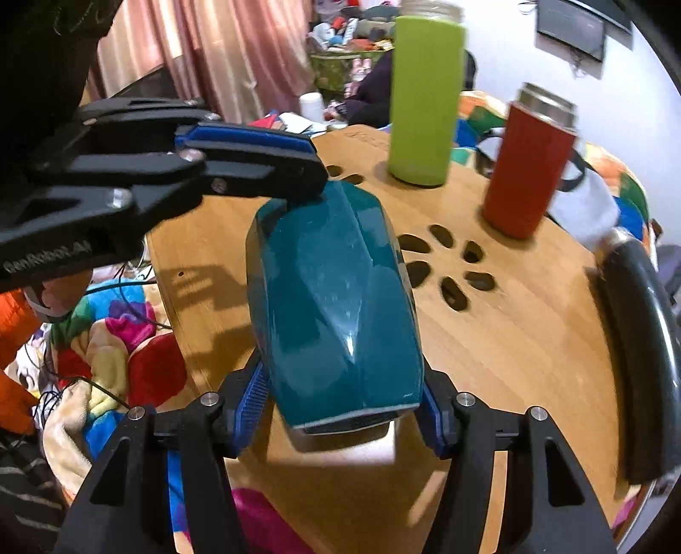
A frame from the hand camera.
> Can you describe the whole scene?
Black gripper fingers with blue pads surround a glossy teal faceted object over a light wooden surface that has paw-like cutouts. Lime green, red and black bottle-like containers are on the same surface. Colorful fabric lies around it, with pinkish curtains and a pale wall in the background.
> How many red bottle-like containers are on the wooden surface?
Just one.
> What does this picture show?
A black gripper is around a shiny, faceted teal cup-like object above a wooden surface, with several bottles nearby.
> If you stretched a string from the teal cup located at column 336, row 298 straight to the point at column 307, row 143, how long would it be? I need it in m.
The distance separating the teal cup located at column 336, row 298 and the point at column 307, row 143 is roughly 0.066 metres.
